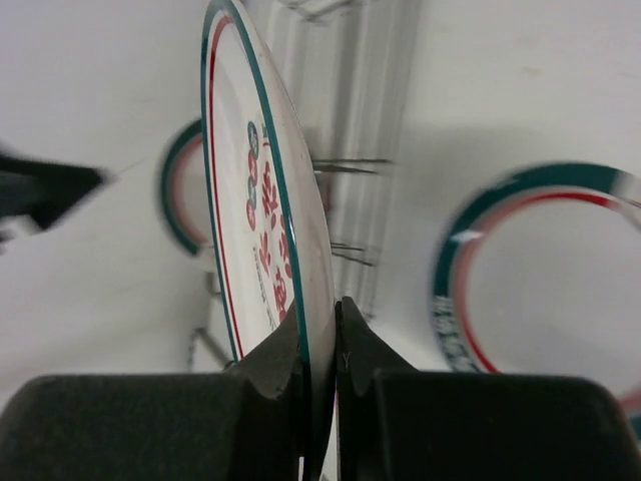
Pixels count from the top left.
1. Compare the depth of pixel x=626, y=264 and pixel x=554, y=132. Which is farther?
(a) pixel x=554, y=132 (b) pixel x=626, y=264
a
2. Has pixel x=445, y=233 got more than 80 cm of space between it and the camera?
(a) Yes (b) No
b
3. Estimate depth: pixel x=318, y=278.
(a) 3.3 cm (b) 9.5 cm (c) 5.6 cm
b
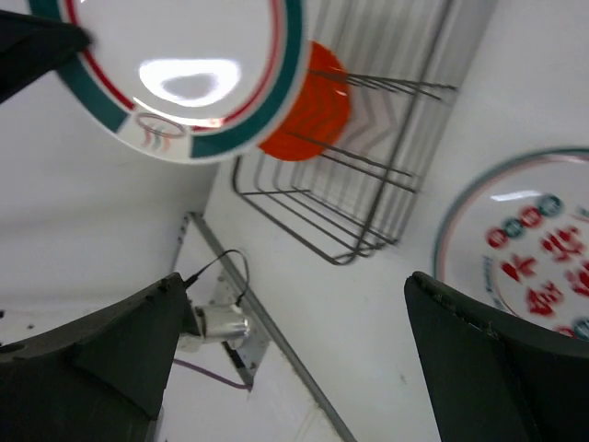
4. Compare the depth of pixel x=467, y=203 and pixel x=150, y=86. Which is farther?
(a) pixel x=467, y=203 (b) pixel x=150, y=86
a
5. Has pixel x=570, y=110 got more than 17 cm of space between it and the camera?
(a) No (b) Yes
b
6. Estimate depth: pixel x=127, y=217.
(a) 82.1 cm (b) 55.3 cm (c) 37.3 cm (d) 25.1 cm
a
